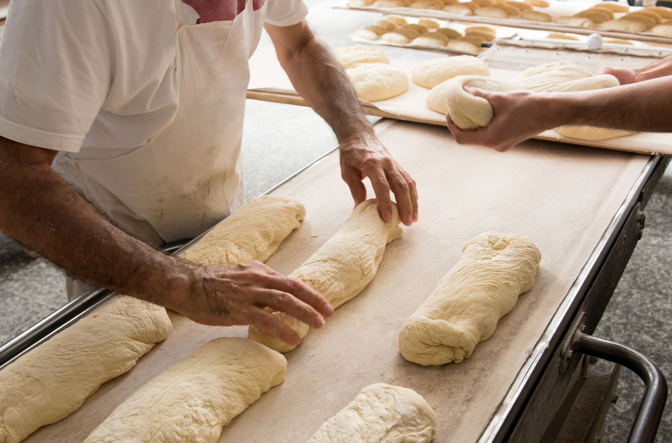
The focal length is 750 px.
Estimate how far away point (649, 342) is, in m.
1.634
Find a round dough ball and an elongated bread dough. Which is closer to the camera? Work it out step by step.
Round dough ball: at (447, 69), depth ≈ 172.8 cm
Elongated bread dough: at (341, 264), depth ≈ 110.9 cm
Compare the depths: 110.9 < 172.8
Closer: elongated bread dough
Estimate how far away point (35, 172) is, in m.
0.954
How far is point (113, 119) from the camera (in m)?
1.100
